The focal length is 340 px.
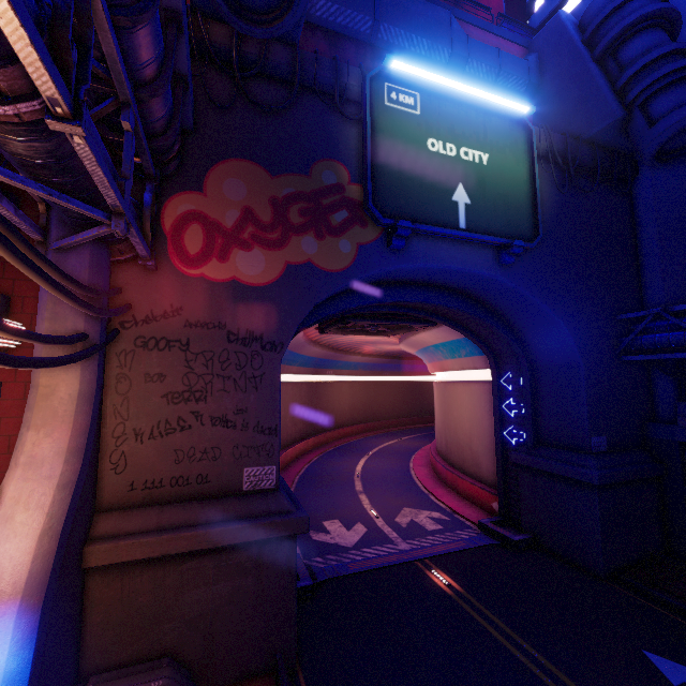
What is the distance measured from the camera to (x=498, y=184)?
13508mm

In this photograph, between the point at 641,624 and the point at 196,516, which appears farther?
the point at 641,624

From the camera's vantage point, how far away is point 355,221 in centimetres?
1188

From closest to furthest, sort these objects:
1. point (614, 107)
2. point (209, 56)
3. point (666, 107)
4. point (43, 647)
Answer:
point (43, 647)
point (209, 56)
point (666, 107)
point (614, 107)

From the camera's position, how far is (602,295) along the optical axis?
627 inches

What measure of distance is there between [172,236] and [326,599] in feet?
43.7

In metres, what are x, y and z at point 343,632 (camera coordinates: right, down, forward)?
(0.02, 9.11, 10.77)

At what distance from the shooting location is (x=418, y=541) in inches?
661

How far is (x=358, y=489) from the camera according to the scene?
24938 mm

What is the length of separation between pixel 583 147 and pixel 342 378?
37531 mm

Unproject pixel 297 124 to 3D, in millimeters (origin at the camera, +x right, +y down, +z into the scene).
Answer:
(-1526, -7308, 11492)

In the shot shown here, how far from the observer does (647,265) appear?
16766 millimetres

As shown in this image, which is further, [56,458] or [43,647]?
[56,458]

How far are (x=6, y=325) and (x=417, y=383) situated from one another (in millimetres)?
59365

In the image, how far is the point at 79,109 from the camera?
404cm

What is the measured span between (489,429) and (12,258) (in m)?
22.1

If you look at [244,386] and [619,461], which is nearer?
[244,386]

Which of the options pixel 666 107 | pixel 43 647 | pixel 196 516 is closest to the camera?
pixel 43 647

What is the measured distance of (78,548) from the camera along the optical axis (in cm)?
755

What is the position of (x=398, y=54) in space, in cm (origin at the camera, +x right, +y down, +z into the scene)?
(254, -1332, 1581)

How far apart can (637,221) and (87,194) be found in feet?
74.1

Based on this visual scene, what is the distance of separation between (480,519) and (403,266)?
15283mm

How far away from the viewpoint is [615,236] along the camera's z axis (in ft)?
54.8
